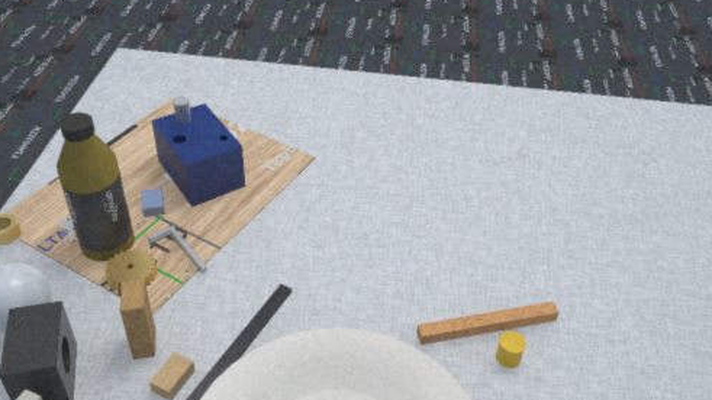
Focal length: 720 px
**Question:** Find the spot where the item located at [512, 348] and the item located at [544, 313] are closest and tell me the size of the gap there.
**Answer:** 0.019 m

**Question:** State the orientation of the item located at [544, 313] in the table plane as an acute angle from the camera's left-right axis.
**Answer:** 13 degrees

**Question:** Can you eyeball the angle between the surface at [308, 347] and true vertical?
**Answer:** 67 degrees

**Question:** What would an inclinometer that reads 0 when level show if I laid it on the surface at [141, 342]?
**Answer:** 90 degrees

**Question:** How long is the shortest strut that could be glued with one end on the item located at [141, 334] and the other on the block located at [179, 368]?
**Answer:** 0.020 m

